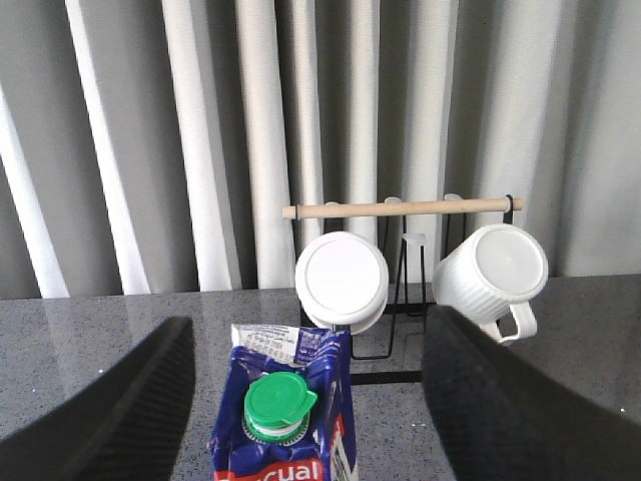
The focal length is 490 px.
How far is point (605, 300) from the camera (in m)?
0.65
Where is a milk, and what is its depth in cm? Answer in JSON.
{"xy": [284, 411], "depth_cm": 22.1}
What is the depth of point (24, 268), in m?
0.71
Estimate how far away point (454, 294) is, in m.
0.47
